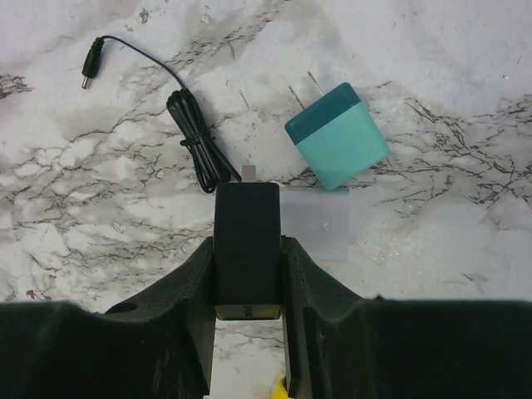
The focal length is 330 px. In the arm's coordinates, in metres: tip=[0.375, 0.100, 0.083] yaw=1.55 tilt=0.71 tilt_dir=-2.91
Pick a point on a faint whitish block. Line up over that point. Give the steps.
Faint whitish block: at (324, 229)
Where the gripper would land: (255, 244)
Error right in the picture: about 0.028 m
Error up in the picture: about -0.004 m
Picture right, in the arm's axes = (cos(yaw), sin(yaw)) = (cos(1.55), sin(1.55)) = (0.021, 1.000)
Picture up, in the arm's axes = (-sin(yaw), cos(yaw)) = (-1.000, 0.021)
Move = error right * picture right + error up * picture up = 0.028 * (0.021, 1.000) + (-0.004) * (-1.000, 0.021) = (0.005, 0.028) m
New position = tip + move = (0.375, 0.100) + (0.005, 0.028) = (0.380, 0.128) m
Distance to move = sqrt(0.005^2 + 0.028^2) = 0.028 m
Lined up before the move (within 0.02 m)? 0.028 >= 0.02, so no
